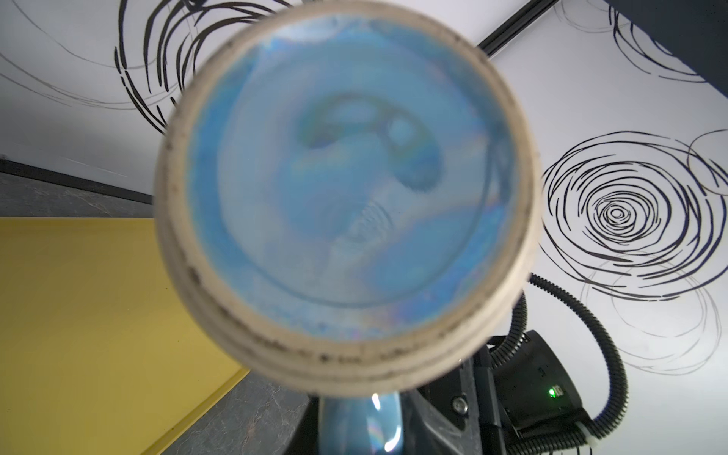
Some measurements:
- Of the spot at (145, 58) and the spot at (609, 35), which has the smaller depth?
= spot at (145, 58)
- In this picture, how far from the camera is the spot at (69, 173)? In metres, please. Number only.
= 0.359
- From the camera's point of view, is the spot at (128, 297) or the spot at (325, 431) farther away?
= spot at (128, 297)
- Tell me how far into the scene the spot at (549, 161) sits, measured from the camera. In metres, please. Number only.
= 0.555
- What's the camera depth reading for the spot at (656, 419)? In metres, please. Number only.
= 0.450
- Based on this photo, what's the distance between the spot at (549, 161) and the spot at (656, 419)? In metres, please. Number only.
= 0.481
